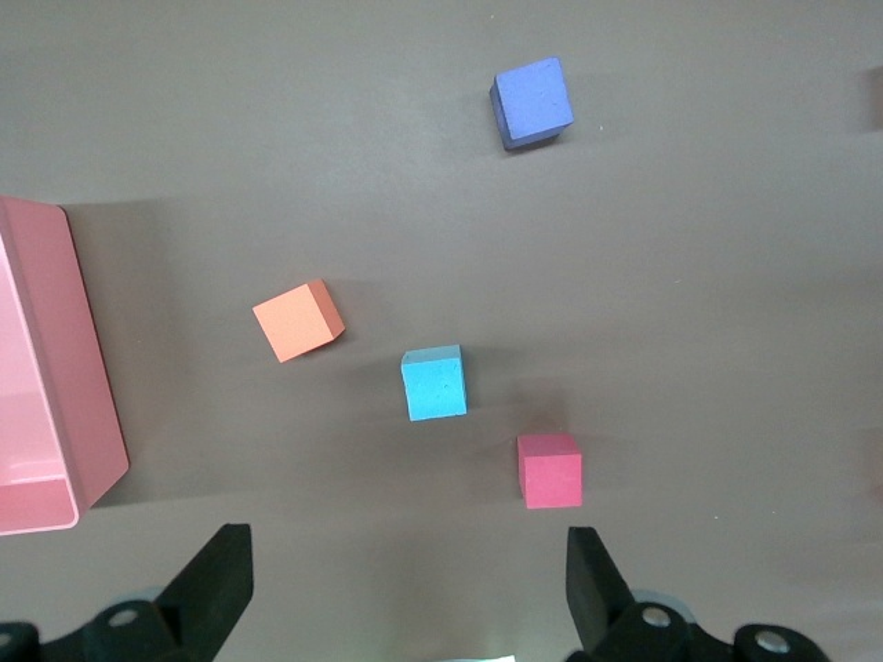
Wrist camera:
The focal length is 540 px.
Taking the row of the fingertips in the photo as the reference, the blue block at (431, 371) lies above it.
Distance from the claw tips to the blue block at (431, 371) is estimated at 35.7 centimetres.
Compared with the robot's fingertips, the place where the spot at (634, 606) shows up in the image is lower.
